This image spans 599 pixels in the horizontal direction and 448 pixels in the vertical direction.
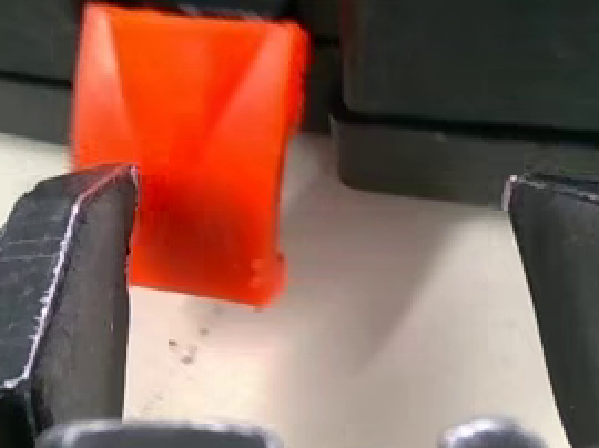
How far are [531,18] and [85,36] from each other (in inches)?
2.19

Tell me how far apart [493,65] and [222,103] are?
3.3 centimetres

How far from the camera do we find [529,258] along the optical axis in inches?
4.49

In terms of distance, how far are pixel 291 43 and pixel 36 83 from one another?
49 millimetres

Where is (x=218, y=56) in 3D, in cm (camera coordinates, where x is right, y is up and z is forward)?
(-1.0, 2.1, 10.8)

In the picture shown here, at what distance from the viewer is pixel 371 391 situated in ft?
0.459

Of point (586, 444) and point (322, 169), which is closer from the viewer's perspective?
point (586, 444)

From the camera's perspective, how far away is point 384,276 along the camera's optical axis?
149mm

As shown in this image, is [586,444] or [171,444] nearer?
[171,444]

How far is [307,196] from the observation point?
0.156 meters

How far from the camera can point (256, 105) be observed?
10.7cm

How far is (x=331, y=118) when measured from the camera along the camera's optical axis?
130mm

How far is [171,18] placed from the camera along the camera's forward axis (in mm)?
109

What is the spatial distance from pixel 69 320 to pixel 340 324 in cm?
7.8

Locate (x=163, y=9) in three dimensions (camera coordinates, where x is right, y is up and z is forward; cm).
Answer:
(-2.0, 3.1, 12.5)

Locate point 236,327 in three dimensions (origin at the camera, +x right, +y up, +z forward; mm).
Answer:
(-10, -17, 147)

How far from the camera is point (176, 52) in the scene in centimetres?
10.9

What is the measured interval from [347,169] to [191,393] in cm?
4.4

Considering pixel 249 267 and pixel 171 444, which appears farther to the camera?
pixel 249 267

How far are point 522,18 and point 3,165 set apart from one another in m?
0.107

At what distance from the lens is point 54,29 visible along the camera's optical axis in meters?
0.120

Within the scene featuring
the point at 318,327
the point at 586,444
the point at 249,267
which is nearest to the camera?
the point at 586,444

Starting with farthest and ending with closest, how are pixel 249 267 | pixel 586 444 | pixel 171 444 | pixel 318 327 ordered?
pixel 318 327 → pixel 249 267 → pixel 586 444 → pixel 171 444
